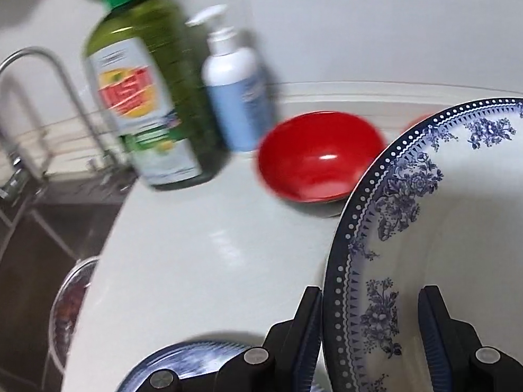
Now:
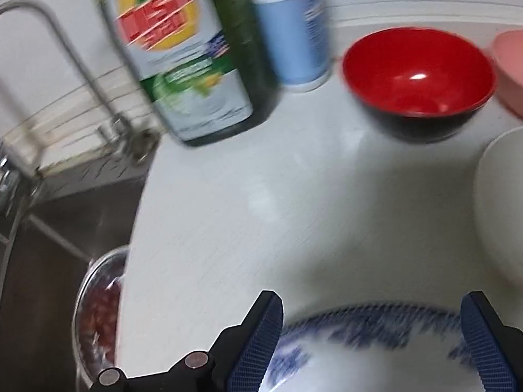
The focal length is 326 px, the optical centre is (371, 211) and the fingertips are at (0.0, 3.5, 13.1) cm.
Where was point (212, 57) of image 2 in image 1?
[167, 128]
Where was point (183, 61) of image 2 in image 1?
[146, 128]
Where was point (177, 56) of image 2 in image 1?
[142, 124]
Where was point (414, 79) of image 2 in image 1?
[324, 159]
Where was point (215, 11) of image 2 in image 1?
[169, 94]
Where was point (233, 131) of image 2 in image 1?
[187, 184]
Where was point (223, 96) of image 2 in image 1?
[176, 158]
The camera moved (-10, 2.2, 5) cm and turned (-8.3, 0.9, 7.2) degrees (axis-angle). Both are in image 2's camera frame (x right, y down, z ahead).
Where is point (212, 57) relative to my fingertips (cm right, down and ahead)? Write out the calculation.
Same point in image 1: (167, 128)
Lens distortion: too large to triangulate
Depth by eye ≈ 20.8 cm
Right of the camera ≈ -12.3 cm
Down from the camera ≈ -11.9 cm
Offset = (right, down, depth) − fingertips = (-12.3, -11.9, 20.8) − (0.0, 3.5, 13.1) = (-12.3, -15.4, 7.7) cm
Between the fingers? no
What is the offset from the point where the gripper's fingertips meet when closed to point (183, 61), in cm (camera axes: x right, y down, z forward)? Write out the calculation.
Same point in image 1: (146, 128)
Lens distortion: too large to triangulate
Depth by eye ≈ 19.8 cm
Right of the camera ≈ -14.3 cm
Down from the camera ≈ -11.5 cm
Offset = (right, down, depth) − fingertips = (-14.3, -11.5, 19.8) − (0.0, 3.5, 13.1) = (-14.3, -15.0, 6.7) cm
Between the fingers? no
